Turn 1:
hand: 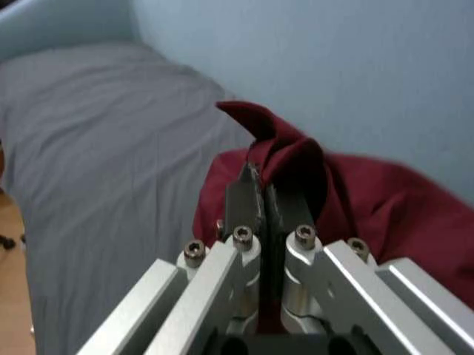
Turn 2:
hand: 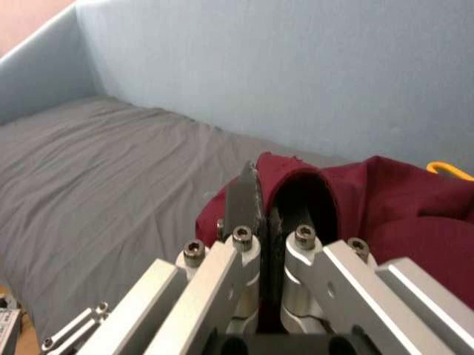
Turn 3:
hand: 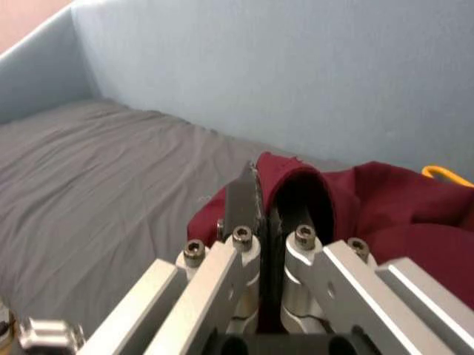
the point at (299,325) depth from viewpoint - 9.7 centimetres
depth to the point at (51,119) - 94.2 centimetres
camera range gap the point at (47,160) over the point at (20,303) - 28.8 centimetres
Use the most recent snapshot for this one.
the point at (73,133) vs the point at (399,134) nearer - the point at (399,134)
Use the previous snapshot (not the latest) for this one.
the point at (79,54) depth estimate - 116.2 centimetres
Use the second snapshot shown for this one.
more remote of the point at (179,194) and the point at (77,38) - the point at (77,38)
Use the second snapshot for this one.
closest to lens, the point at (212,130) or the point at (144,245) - the point at (144,245)
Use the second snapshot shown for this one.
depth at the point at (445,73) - 42.3 centimetres
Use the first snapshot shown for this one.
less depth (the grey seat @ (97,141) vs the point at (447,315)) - the point at (447,315)
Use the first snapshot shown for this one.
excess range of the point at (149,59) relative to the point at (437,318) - 90.9 centimetres
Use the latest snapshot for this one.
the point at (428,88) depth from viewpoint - 43.6 centimetres
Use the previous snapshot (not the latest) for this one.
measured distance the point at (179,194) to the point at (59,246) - 22.7 centimetres
